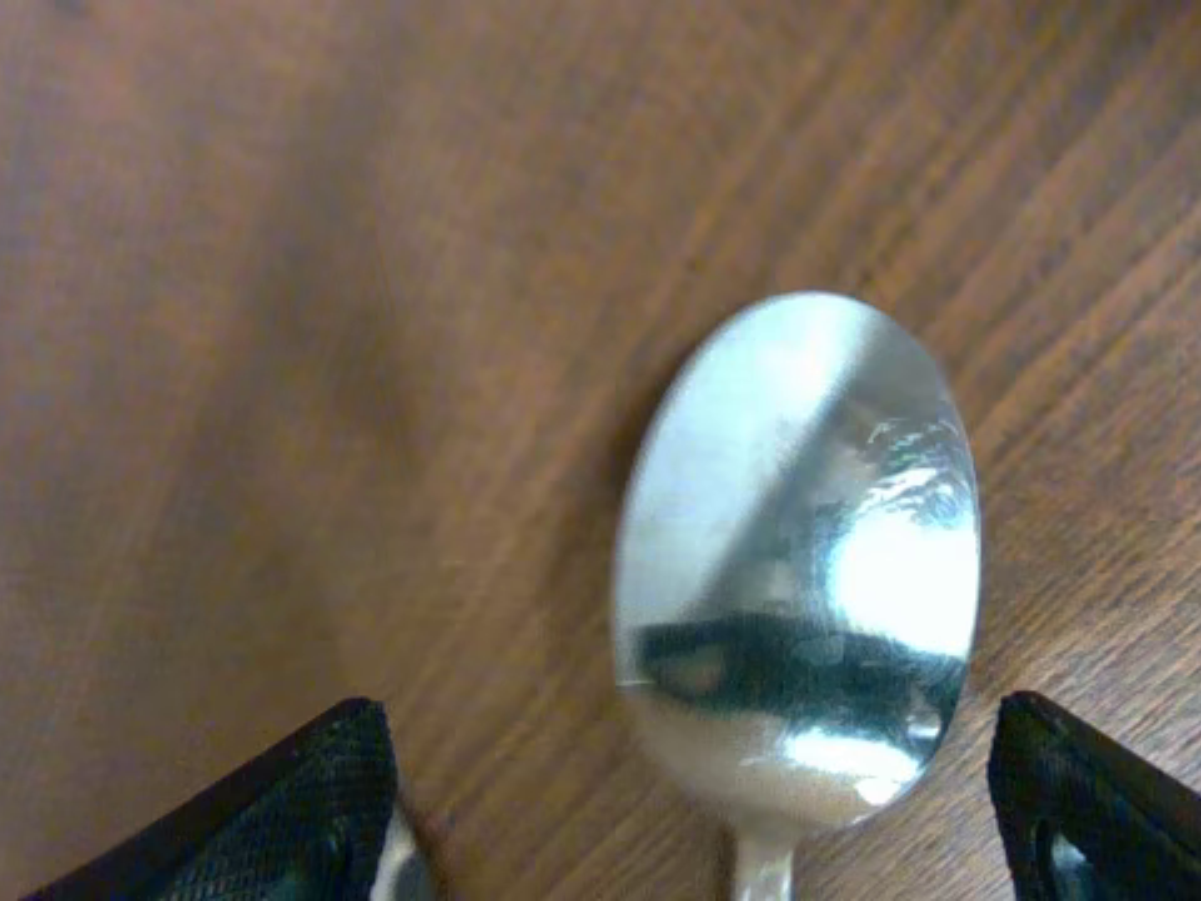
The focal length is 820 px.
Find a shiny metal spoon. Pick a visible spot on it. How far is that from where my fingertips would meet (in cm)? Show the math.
Where the fingertips would meet: at (689, 740), depth ≈ 9.5 cm
Shiny metal spoon: at (799, 534), depth ≈ 9.4 cm
Ahead = object depth - fingertip depth = 9.4 - 9.5 = -0.1 cm
Right of the fingertips ≈ 1.3 cm
Down from the fingertips ≈ -2.4 cm
Straight-line distance = √(ahead² + right² + down²) = √((-0.1)² + 1.3² + (-2.4)²) = 2.7 cm
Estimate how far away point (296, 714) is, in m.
0.145
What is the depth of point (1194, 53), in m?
0.078
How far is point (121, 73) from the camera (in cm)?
11.8
